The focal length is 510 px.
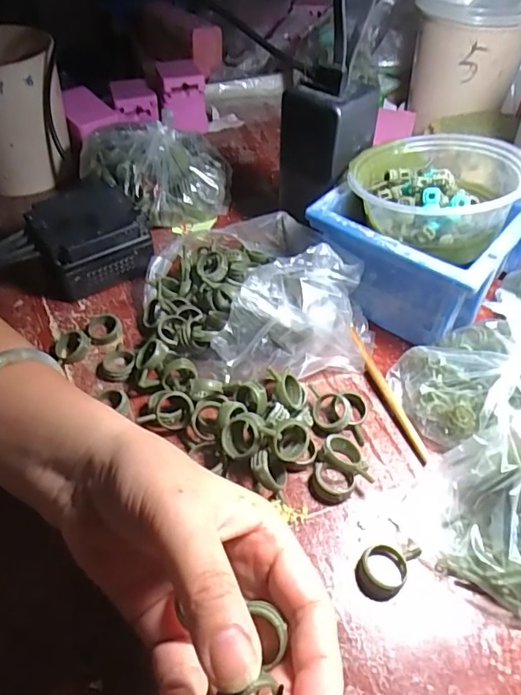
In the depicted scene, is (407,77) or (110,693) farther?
(407,77)

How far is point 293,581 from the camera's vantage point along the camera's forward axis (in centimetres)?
20.5

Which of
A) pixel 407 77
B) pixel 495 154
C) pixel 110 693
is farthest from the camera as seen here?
pixel 407 77

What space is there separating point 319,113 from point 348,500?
25.3cm

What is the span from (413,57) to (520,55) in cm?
13.0

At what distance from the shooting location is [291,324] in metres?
0.319

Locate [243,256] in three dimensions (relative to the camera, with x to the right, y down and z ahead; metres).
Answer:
(-0.013, -0.070, 0.388)

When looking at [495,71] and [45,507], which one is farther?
[495,71]

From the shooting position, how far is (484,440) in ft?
0.883

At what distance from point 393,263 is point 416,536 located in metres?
0.161

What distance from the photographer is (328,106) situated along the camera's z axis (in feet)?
1.108

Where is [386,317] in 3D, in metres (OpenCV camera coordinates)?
(0.091, -0.022, 0.367)

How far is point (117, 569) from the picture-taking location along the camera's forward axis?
214 mm

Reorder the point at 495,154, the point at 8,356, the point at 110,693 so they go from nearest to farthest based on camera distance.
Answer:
the point at 110,693 < the point at 8,356 < the point at 495,154

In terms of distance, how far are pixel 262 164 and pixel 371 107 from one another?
0.680ft

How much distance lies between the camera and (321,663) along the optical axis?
18.3 cm

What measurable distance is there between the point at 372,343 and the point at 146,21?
700mm

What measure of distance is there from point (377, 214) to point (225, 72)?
48.6 cm

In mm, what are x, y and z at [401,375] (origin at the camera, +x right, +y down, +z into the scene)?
(94, 18, 342)

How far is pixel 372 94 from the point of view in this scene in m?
0.348

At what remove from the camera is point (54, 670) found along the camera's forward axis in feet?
0.761

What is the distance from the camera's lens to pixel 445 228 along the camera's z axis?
0.339 meters

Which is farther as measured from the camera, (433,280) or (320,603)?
(433,280)
